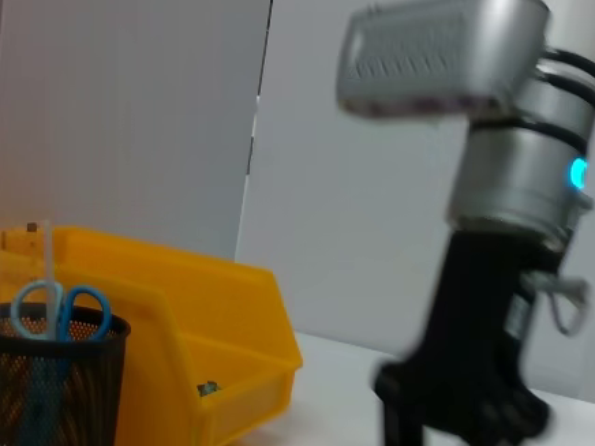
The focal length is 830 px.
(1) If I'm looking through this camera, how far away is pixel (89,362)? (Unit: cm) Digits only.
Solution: 41.4
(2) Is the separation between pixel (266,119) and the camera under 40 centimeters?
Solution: No.
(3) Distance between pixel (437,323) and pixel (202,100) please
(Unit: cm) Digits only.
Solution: 49.2
